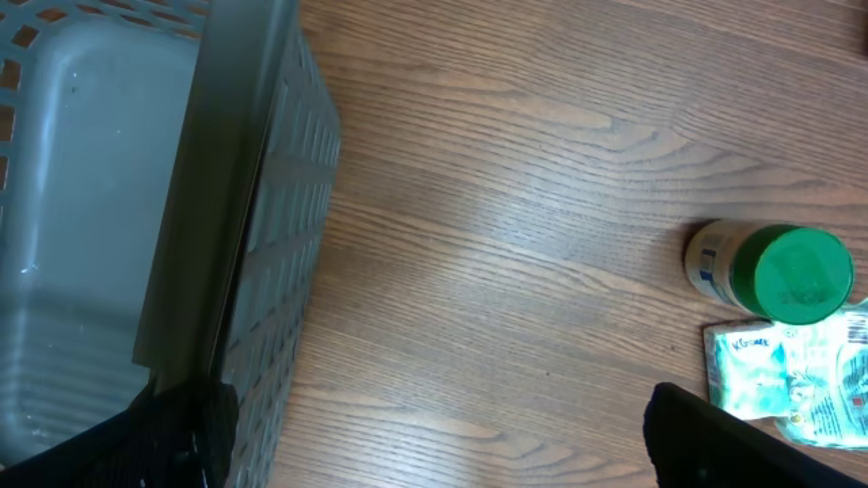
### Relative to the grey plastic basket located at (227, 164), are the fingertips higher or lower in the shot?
Lower.

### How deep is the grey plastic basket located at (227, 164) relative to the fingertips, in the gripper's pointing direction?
2.6 cm.

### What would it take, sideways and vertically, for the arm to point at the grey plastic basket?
Left 4.6 cm and up 4.5 cm.

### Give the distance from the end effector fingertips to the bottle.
29.3 cm.

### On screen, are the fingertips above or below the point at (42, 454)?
Above.

